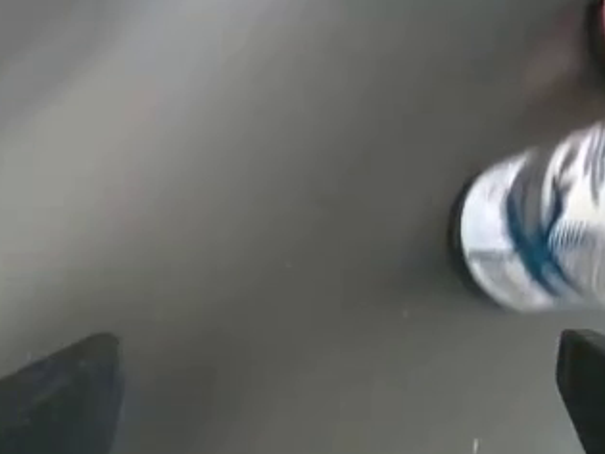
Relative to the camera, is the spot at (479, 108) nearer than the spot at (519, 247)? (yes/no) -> No.
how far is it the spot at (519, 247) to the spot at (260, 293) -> 8.7 centimetres.
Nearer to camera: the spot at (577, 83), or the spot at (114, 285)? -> The spot at (114, 285).
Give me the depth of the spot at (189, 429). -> 19.5 centimetres.
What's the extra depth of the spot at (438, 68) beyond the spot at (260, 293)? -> 3.6 centimetres.
